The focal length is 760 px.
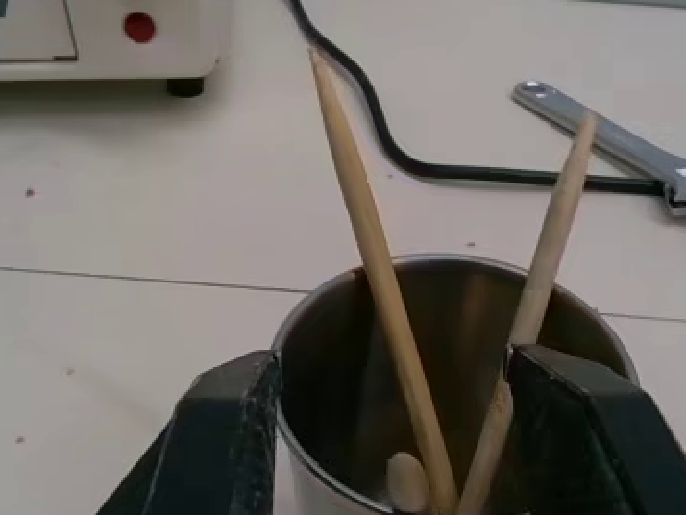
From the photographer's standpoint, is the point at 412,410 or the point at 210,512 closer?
the point at 210,512

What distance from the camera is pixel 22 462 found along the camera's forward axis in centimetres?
21.6

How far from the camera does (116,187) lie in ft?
1.10

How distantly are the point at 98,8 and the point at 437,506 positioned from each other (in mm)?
263

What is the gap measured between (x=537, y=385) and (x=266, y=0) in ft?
1.43

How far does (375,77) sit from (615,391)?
1.141 feet

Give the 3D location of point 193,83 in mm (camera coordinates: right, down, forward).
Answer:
(-72, -83, 378)

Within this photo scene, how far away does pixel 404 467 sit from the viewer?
0.14 metres

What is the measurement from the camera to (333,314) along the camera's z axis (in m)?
0.14

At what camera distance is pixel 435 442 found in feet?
0.45

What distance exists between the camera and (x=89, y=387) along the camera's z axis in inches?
9.50

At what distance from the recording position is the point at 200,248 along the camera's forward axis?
0.30 meters

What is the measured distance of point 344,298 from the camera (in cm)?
14.5

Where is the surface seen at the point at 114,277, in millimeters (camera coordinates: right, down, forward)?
(-86, 8, 286)

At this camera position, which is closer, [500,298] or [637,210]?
[500,298]

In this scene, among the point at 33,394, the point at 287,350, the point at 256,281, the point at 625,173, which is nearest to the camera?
the point at 287,350

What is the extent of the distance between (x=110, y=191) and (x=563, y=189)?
0.779 ft

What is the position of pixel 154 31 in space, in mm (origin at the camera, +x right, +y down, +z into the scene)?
(-79, -94, 328)

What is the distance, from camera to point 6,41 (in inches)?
13.03

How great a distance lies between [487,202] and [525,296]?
0.19 meters

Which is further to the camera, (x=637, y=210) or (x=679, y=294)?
(x=637, y=210)

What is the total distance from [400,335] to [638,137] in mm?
276

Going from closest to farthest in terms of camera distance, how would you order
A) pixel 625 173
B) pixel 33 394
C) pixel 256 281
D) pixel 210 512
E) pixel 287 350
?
1. pixel 210 512
2. pixel 287 350
3. pixel 33 394
4. pixel 256 281
5. pixel 625 173
